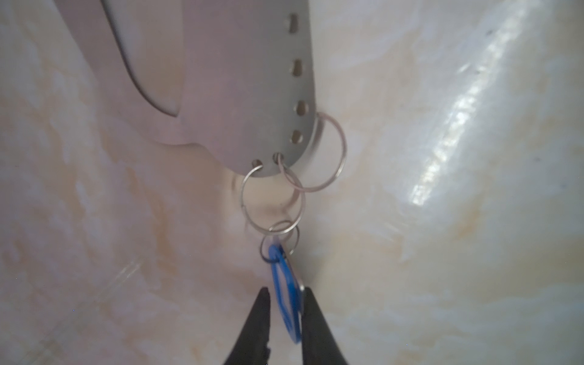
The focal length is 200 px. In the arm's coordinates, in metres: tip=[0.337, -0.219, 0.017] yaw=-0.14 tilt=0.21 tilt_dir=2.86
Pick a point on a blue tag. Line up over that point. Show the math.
Blue tag: at (283, 281)
Going straight down, the gripper lands at: (284, 287)
Error right in the picture: about -0.001 m
Error up in the picture: about 0.002 m
Picture right, in the arm's axes = (cos(yaw), sin(yaw)) = (cos(-0.14), sin(-0.14)) = (0.990, -0.140)
Picture up, in the arm's axes = (-sin(yaw), cos(yaw)) = (0.140, 0.990)
Move = error right * picture right + error up * picture up = -0.001 * (0.990, -0.140) + 0.002 * (0.140, 0.990) = (-0.001, 0.002) m
Target = tip + move = (0.337, -0.219) + (-0.001, 0.002) = (0.336, -0.217) m
Distance to move = sqrt((-0.001)^2 + 0.002^2) = 0.002 m
Lined up before moving (within 0.02 m)? 0.002 < 0.02, so yes
